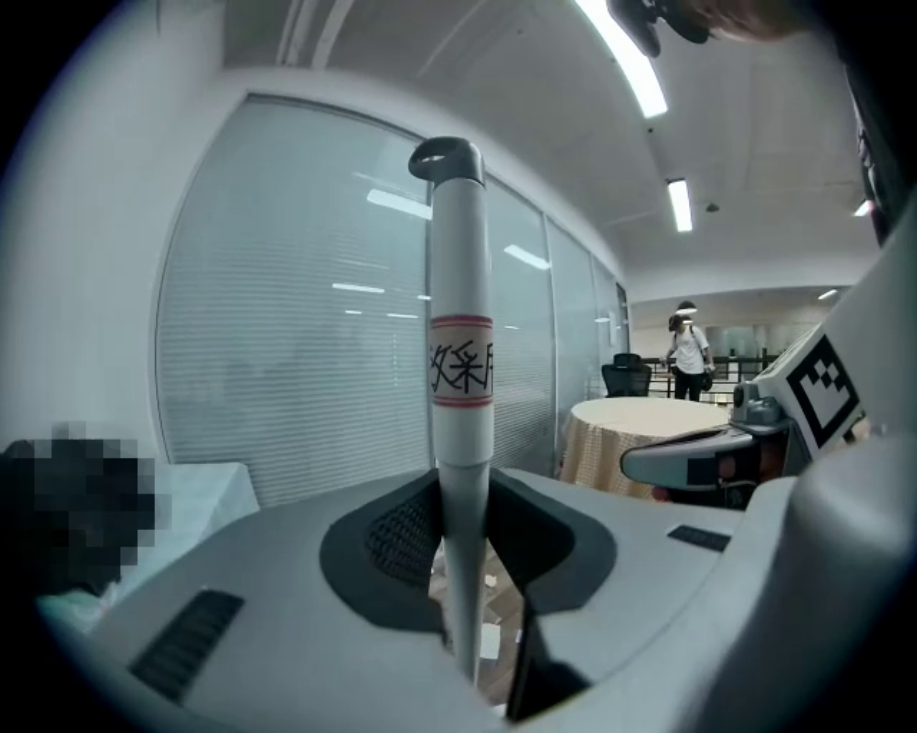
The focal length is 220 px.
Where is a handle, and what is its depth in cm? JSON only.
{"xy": [460, 285], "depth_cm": 7.7}
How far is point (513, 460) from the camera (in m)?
1.352
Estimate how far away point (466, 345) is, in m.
0.078
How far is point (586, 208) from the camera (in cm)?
221.5
